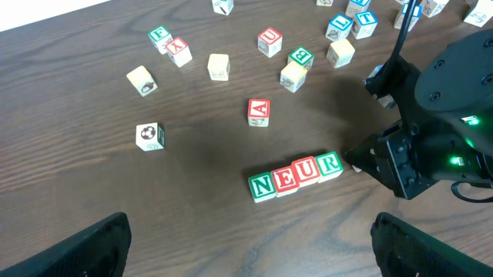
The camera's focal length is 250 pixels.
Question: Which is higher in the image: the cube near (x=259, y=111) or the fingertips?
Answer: The cube near (x=259, y=111).

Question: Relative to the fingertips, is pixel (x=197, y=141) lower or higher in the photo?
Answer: Higher.

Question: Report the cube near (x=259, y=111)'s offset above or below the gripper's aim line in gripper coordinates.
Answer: Down 5.0 centimeters.

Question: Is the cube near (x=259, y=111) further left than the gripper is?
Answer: No.

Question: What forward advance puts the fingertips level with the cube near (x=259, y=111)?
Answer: Approximately 26.6 centimeters.

